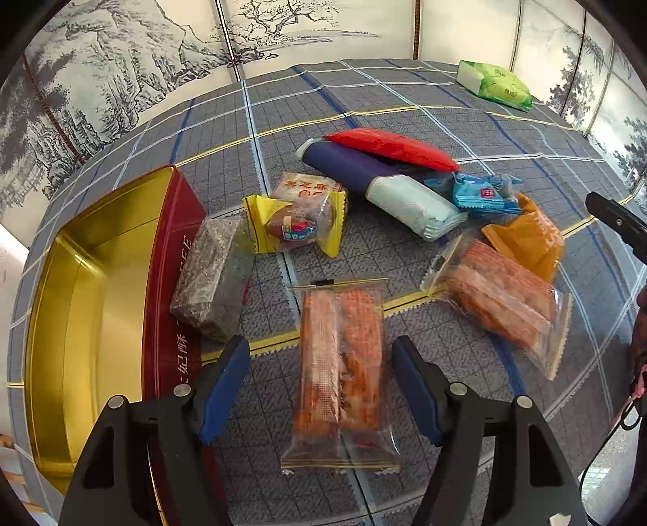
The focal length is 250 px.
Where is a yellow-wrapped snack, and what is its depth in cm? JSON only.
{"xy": [282, 225], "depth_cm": 13.0}
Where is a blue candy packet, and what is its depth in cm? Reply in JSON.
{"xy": [472, 192], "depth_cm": 13.7}
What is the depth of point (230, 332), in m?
0.129
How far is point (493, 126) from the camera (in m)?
0.232
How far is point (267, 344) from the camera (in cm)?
13.1
